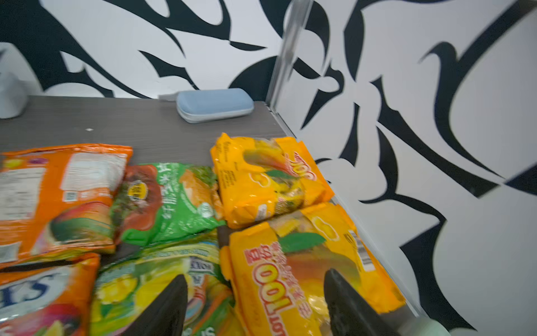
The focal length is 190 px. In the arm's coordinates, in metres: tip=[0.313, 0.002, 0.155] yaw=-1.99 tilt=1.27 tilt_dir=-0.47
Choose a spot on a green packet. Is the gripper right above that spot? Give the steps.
Green packet: pixel (166, 205)
Going straight down, the gripper lands at: (233, 325)
Offset right in the picture ≈ -0.096 m
Offset up in the picture ≈ 0.112 m
Picture right, in the arm's axes = (cos(yaw), sin(yaw)) = (cos(-1.99), sin(-1.99)) = (-0.407, -0.913)
Picture up, in the arm's axes = (-sin(yaw), cos(yaw)) = (0.913, -0.407)
Move = offset right × picture right + offset up × picture up = -0.096 × (-0.407, -0.913) + 0.112 × (0.913, -0.407) = (0.141, 0.042) m
Goal = tip + move = (0.313, 0.002) + (0.141, 0.042) = (0.454, 0.044) m
Distance to move = √(0.141² + 0.042²) = 0.147 m
Lined up (within 0.02 m)? 0.147 ≥ 0.02, so no
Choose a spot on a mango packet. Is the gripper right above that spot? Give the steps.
Mango packet: pixel (278, 257)
Going straight down, the gripper lands at: (233, 325)
Offset right in the picture ≈ 0.042 m
Offset up in the picture ≈ 0.051 m
Picture right, in the arm's axes = (cos(yaw), sin(yaw)) = (cos(-1.99), sin(-1.99)) = (-0.407, -0.913)
Picture up, in the arm's axes = (-sin(yaw), cos(yaw)) = (0.913, -0.407)
Move = offset right × picture right + offset up × picture up = 0.042 × (-0.407, -0.913) + 0.051 × (0.913, -0.407) = (0.029, -0.059) m
Goal = tip + move = (0.313, 0.002) + (0.029, -0.059) = (0.342, -0.057) m
Distance to move = √(0.029² + (-0.059)²) = 0.066 m
Lined up (within 0.02 m)? 0.066 ≥ 0.02, so no
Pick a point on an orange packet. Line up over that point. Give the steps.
Orange packet: pixel (60, 182)
Going straight down, the gripper lands at: (233, 325)
Offset right in the picture ≈ -0.218 m
Offset up in the picture ≈ 0.122 m
Picture right, in the arm's axes = (cos(yaw), sin(yaw)) = (cos(-1.99), sin(-1.99)) = (-0.407, -0.913)
Picture up, in the arm's axes = (-sin(yaw), cos(yaw)) = (0.913, -0.407)
Move = offset right × picture right + offset up × picture up = -0.218 × (-0.407, -0.913) + 0.122 × (0.913, -0.407) = (0.200, 0.149) m
Goal = tip + move = (0.313, 0.002) + (0.200, 0.149) = (0.513, 0.151) m
Distance to move = √(0.200² + 0.149²) = 0.249 m
Lined up before moving (within 0.02 m)? 0.249 ≥ 0.02, so no
